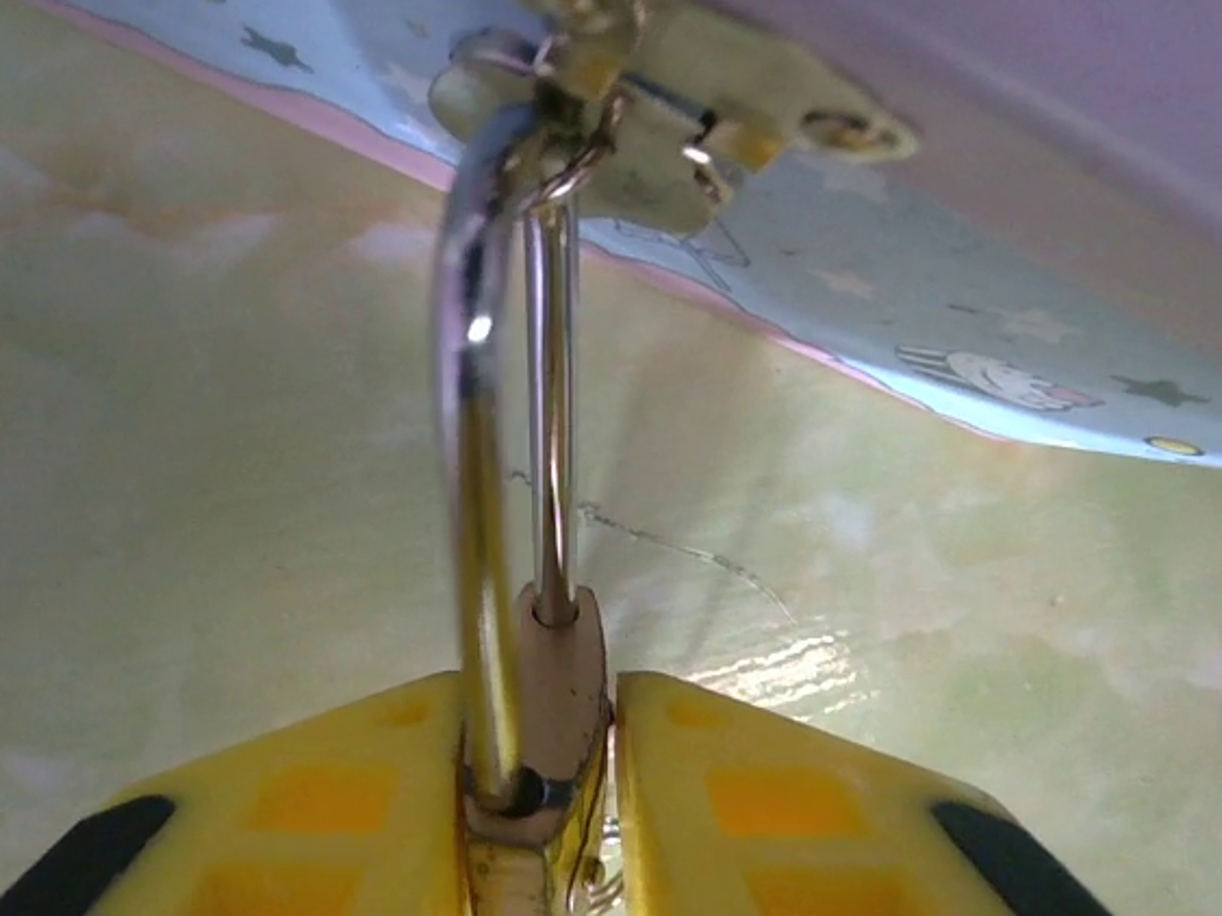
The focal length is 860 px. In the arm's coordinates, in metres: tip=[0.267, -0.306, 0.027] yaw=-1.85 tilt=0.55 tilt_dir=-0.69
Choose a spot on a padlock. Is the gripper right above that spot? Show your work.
Padlock: pixel (545, 710)
Spot straight below the gripper: (548, 661)
Gap right in the picture ≈ -0.005 m
Gap up in the picture ≈ 0.002 m
Picture right, in the arm's axes = (cos(yaw), sin(yaw)) = (cos(-1.85), sin(-1.85)) = (-0.276, -0.961)
Picture up, in the arm's axes = (-sin(yaw), cos(yaw)) = (0.961, -0.276)
Move = gap right × picture right + gap up × picture up = -0.005 × (-0.276, -0.961) + 0.002 × (0.961, -0.276) = (0.003, 0.004) m
New position = tip + move = (0.267, -0.306) + (0.003, 0.004) = (0.270, -0.302) m
Length of the move = √(0.003² + 0.004²) = 0.005 m
Lined up (within 0.02 m)? 0.005 < 0.02, so yes
